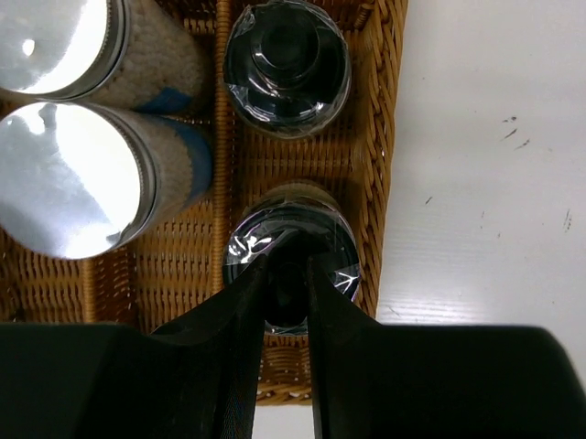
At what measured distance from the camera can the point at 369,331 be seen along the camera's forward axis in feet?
0.11

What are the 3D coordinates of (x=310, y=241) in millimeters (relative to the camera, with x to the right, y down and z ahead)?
(4, 11, 153)

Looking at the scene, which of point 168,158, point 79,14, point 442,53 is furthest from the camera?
point 442,53

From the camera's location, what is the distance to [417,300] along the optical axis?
0.30 metres

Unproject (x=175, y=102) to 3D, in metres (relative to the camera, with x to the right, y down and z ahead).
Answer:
(-0.071, -0.065, 0.203)

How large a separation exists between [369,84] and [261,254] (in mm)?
131

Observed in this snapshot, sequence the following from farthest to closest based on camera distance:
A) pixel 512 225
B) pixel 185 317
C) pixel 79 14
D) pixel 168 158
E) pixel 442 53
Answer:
pixel 512 225, pixel 442 53, pixel 168 158, pixel 79 14, pixel 185 317

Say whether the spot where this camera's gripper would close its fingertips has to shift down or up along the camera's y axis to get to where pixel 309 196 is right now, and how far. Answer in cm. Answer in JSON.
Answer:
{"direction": "up", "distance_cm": 2.9}

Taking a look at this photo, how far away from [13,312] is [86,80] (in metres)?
0.25

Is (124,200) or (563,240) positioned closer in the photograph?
(124,200)

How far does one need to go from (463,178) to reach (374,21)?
5.62 inches

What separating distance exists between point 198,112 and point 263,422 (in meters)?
0.23

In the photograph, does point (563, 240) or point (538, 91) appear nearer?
point (538, 91)

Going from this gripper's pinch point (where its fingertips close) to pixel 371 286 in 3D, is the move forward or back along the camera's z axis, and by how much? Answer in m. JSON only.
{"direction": "forward", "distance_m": 0.086}

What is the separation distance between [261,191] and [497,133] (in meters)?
0.19

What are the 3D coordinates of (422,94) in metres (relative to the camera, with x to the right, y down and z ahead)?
(0.093, -0.093, 0.272)

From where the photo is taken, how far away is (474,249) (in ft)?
0.97

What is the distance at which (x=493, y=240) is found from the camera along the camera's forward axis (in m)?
0.29

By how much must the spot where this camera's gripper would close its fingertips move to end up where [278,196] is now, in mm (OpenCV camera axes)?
(-5, -29, 21)

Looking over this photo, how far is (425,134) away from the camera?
278 mm

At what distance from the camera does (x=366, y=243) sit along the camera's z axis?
0.765 ft

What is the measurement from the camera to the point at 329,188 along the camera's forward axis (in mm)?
276

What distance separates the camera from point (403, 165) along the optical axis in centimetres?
28.2

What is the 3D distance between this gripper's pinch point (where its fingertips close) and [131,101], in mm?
99

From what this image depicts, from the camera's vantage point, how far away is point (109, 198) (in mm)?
126

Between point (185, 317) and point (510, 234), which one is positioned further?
point (510, 234)

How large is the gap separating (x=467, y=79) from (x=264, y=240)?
217 mm
